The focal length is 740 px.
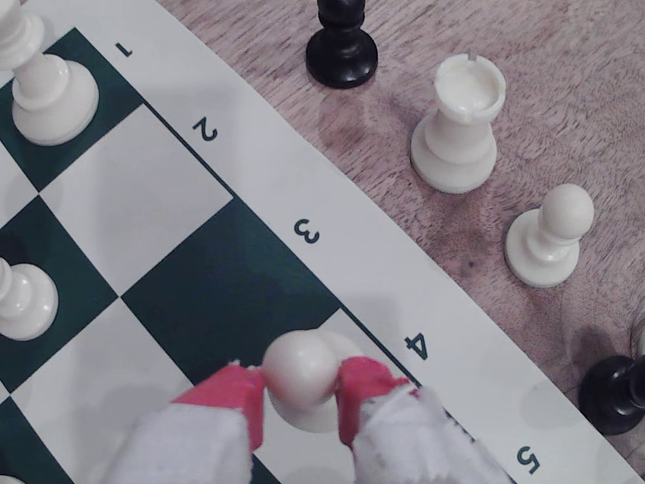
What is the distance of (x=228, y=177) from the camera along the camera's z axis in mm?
180

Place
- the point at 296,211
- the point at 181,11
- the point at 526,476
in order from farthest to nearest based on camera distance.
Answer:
the point at 181,11
the point at 296,211
the point at 526,476

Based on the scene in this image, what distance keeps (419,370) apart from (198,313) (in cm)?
5.3

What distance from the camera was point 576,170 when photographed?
0.179m

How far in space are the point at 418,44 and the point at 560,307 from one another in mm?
80

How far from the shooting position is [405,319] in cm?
16.6

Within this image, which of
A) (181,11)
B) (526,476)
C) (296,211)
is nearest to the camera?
(526,476)

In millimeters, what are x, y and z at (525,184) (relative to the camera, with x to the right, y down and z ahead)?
(51, -14, 178)

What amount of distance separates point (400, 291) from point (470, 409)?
0.032 m

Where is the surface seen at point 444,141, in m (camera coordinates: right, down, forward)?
(0.028, -0.023, 0.165)

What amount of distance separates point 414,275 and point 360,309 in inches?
0.59

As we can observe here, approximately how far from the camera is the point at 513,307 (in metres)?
0.168

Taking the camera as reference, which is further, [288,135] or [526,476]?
[288,135]

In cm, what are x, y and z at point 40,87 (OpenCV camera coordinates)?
(-7.0, -3.9, 17.1)

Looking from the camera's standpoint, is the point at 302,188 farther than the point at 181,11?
No

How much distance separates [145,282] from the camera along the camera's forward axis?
0.172 metres

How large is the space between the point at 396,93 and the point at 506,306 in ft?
0.204

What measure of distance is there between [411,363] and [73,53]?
0.414 ft

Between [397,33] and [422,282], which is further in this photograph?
[397,33]

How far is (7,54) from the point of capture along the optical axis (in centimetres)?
15.2

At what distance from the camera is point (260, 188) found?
178mm

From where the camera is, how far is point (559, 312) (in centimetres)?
16.7

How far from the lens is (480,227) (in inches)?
6.87
